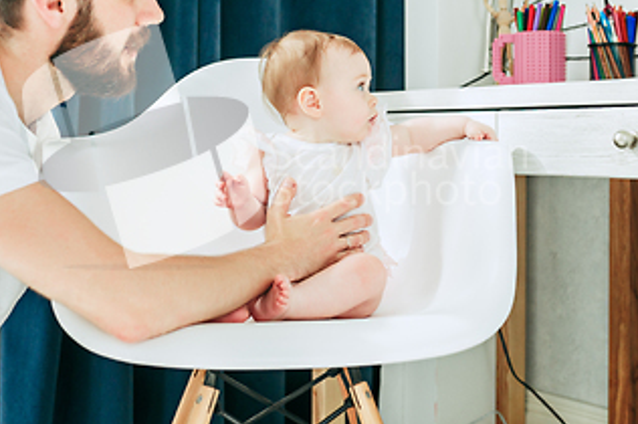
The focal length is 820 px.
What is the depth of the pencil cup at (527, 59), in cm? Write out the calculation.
Edges: (492, 57), (565, 57)
Real size ≈ 13.9 cm
Size in pixels = 565 - 492 = 73 px
Depth = focal length × real size / size in pixels = 820 × 13.9 / 73 = 156.1 cm
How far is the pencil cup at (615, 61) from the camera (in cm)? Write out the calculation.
Edges: (589, 61), (635, 61)
Real size ≈ 7.8 cm
Size in pixels = 635 - 589 = 46 px
Depth = focal length × real size / size in pixels = 820 × 7.8 / 46 = 139.0 cm
